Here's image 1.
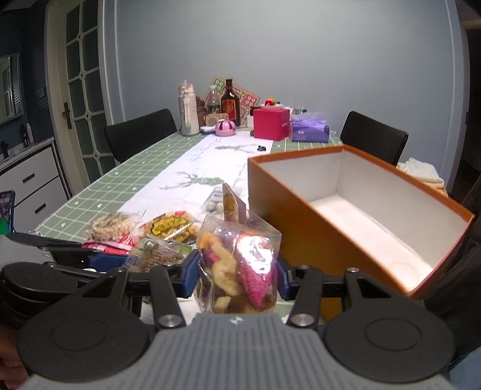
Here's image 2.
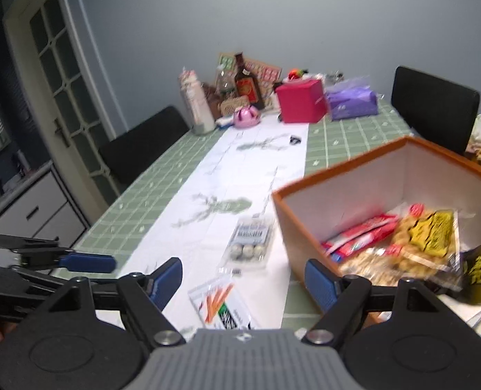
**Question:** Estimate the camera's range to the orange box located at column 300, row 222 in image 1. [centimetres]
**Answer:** 23.6

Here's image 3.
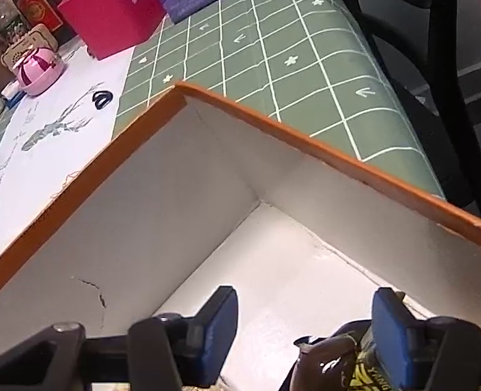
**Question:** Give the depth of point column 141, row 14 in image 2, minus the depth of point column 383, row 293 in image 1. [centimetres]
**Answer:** 85.4

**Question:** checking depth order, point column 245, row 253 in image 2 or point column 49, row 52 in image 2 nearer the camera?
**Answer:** point column 245, row 253 in image 2

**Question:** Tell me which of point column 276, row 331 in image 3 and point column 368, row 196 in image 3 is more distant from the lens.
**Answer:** point column 276, row 331 in image 3

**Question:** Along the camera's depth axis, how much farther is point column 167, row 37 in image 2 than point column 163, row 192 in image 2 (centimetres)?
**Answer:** 34.2

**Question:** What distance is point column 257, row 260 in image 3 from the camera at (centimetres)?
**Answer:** 30.3

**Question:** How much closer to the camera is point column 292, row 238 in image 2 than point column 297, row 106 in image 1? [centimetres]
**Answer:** 77.9

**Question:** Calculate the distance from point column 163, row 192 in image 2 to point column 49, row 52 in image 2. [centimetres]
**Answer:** 163.6

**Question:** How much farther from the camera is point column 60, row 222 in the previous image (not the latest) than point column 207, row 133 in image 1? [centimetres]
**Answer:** 70.2

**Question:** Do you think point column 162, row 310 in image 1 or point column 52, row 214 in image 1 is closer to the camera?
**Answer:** point column 162, row 310 in image 1

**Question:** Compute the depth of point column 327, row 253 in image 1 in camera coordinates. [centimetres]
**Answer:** 19.9

